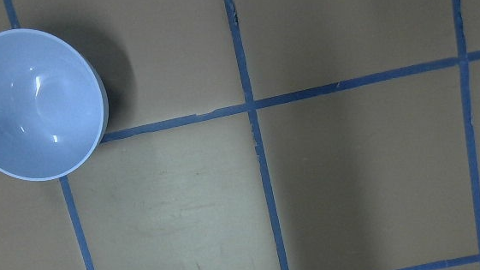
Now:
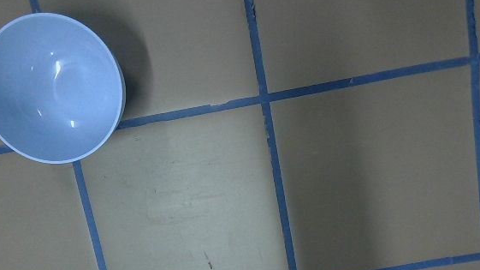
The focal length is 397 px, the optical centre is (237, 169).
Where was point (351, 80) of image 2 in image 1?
[338, 84]
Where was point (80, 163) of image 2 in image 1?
[67, 177]
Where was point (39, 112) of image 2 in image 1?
[22, 129]
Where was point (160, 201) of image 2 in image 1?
[149, 214]
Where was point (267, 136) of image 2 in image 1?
[255, 144]
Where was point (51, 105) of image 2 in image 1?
[34, 120]
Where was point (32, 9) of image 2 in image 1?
[11, 24]
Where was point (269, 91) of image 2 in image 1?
[255, 98]
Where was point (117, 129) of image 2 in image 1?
[102, 142]
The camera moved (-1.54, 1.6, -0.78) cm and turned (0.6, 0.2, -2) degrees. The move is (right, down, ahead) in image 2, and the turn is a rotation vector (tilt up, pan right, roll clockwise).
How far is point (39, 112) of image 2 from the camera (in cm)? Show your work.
Same point in image 1: (22, 129)
Lens distortion: small
Without the rotation = (22, 129) rotated by (-0.6, -0.2, 2) degrees = (22, 126)
Shift in x = 22 - 39 = -17 px
Pixels from centre = 22 - 237 = -215 px
Depth = (focal length * move right - pixels from centre * move ahead) / shift = (397 * (-1.54) - (-215) * (-0.78)) / (-17) = (-611.38 - 167.7) / (-17) = -779.08 / (-17) = 45.8 cm
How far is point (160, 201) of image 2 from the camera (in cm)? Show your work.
Same point in image 1: (149, 214)
Lens distortion: small
Without the rotation = (149, 214) rotated by (-0.6, -0.2, 2) degrees = (146, 215)
Shift in x = 146 - 160 = -14 px
Pixels from centre = 146 - 237 = -91 px
Depth = (focal length * move right - pixels from centre * move ahead) / shift = (397 * (-1.54) - (-91) * (-0.78)) / (-14) = (-611.38 - 70.98) / (-14) = -682.36 / (-14) = 48.7 cm
